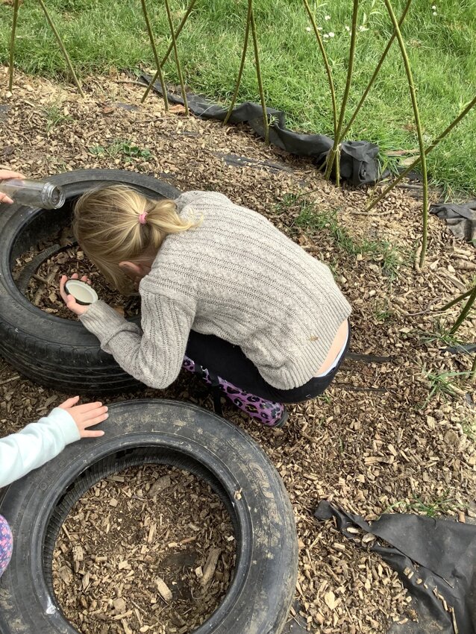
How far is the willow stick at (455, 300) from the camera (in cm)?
295.9
